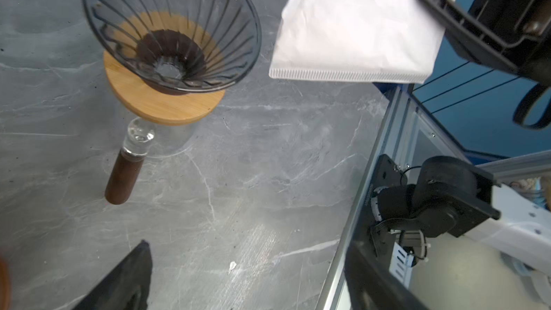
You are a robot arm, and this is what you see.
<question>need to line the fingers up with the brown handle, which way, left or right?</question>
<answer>I'd say left.</answer>
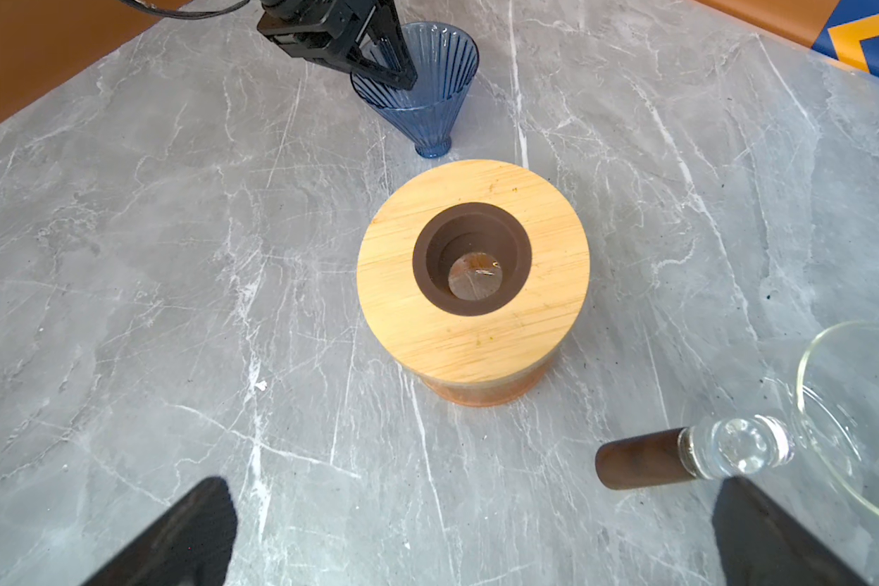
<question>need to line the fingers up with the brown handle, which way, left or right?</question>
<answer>I'd say right.</answer>
